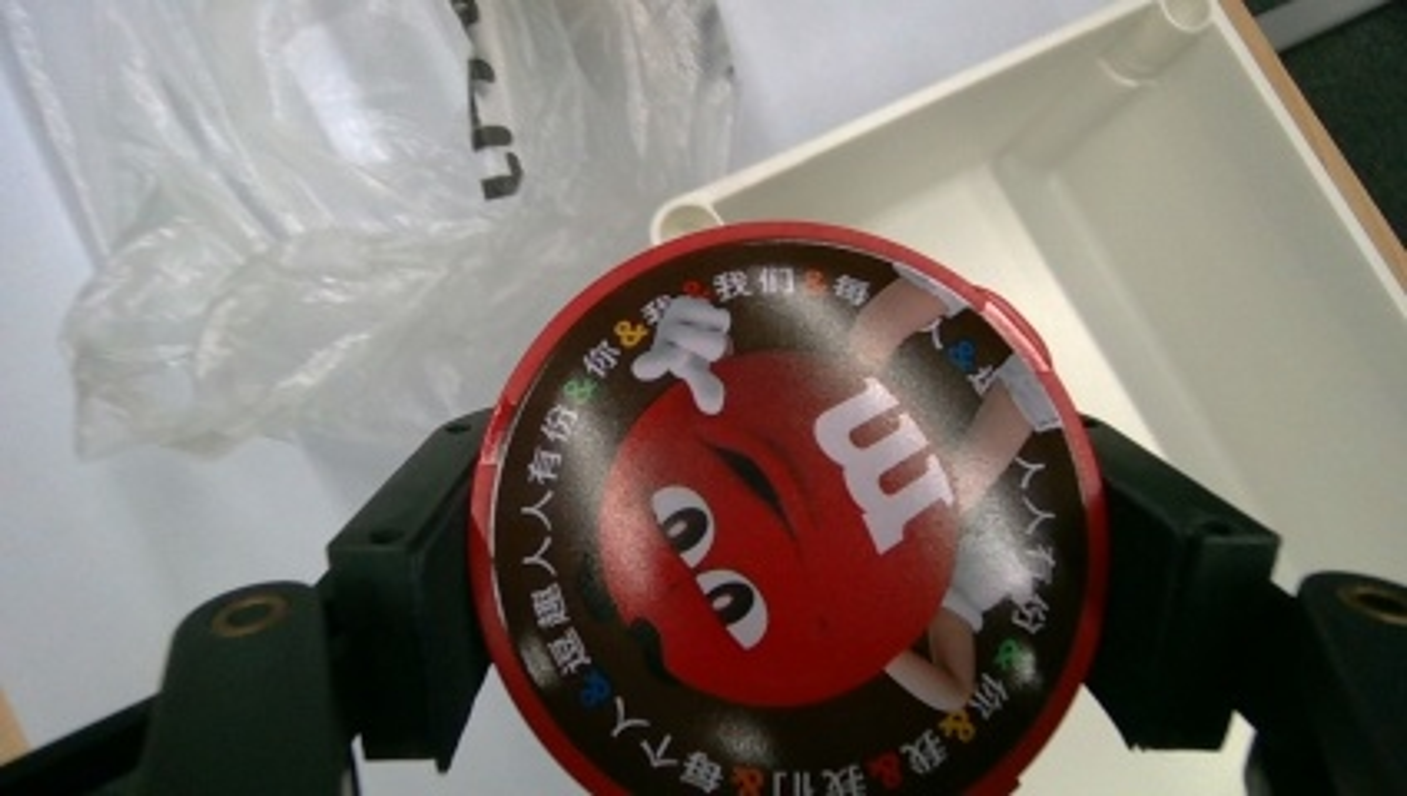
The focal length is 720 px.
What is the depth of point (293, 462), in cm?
23.1
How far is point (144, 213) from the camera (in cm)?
23.5
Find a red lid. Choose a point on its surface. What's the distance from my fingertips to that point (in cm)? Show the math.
Where the fingertips would meet: at (759, 439), depth ~ 11.2 cm
Red lid: at (788, 525), depth ~ 7.6 cm
Ahead = object depth - fingertip depth = 7.6 - 11.2 = -3.6 cm
Right of the fingertips ~ 0.0 cm
Down from the fingertips ~ 0.7 cm
Straight-line distance = sqrt(ahead**2 + right**2 + down**2) = sqrt((-3.6)**2 + 0.0**2 + 0.7**2) = 3.7 cm
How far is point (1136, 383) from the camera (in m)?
0.284
